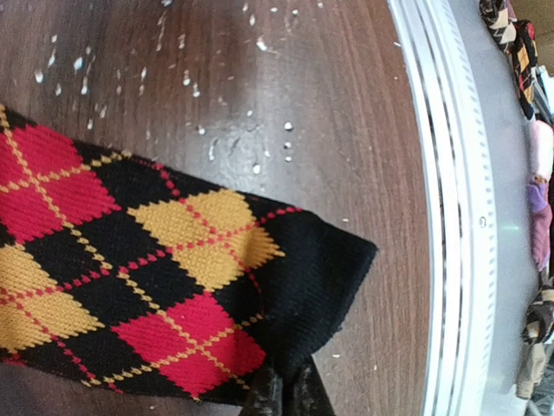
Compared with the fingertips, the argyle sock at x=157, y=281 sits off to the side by 4.0 cm left.
